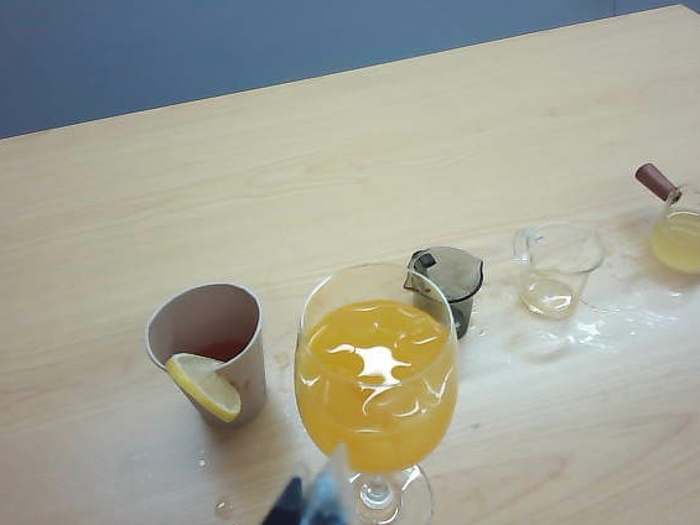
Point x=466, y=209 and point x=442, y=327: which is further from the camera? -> point x=466, y=209
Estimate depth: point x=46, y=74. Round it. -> 67 inches
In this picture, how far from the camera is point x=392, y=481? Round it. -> 15 inches
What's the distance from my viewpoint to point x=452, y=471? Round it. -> 15 inches
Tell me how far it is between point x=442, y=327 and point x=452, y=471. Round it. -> 7 inches
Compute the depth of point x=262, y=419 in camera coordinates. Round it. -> 17 inches
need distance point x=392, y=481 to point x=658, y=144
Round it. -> 19 inches
